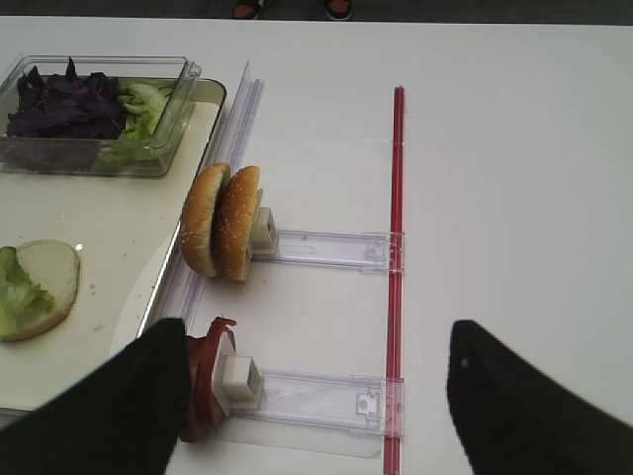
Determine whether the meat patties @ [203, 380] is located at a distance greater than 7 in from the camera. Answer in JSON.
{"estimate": true}

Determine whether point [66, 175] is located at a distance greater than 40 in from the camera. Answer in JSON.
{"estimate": false}

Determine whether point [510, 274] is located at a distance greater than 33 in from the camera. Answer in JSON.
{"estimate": false}

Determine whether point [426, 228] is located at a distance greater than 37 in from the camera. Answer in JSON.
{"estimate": false}

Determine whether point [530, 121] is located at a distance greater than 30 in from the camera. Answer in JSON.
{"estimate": false}

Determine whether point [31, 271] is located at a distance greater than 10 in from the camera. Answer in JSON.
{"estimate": true}

